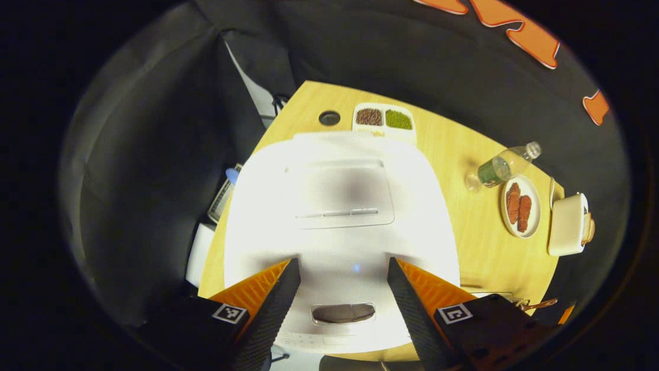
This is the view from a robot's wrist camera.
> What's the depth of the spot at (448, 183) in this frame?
About 15 in from the camera.
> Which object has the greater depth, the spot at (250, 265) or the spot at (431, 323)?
It would be the spot at (250, 265).
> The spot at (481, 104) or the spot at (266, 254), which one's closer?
The spot at (266, 254) is the nearer one.
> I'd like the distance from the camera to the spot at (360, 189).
8 in.
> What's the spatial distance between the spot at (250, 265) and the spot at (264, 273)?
Around 2 in.
